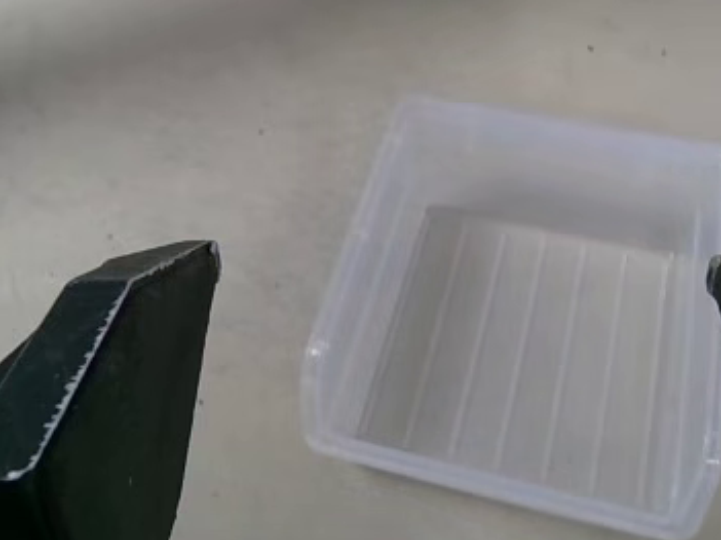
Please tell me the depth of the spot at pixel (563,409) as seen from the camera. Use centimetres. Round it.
24 cm.

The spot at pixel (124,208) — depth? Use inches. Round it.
11 in.

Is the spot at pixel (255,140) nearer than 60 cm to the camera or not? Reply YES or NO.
YES.

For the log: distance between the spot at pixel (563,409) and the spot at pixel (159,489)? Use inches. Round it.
7 in.

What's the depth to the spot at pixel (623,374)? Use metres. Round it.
0.24 m.

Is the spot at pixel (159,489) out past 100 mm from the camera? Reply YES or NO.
NO.

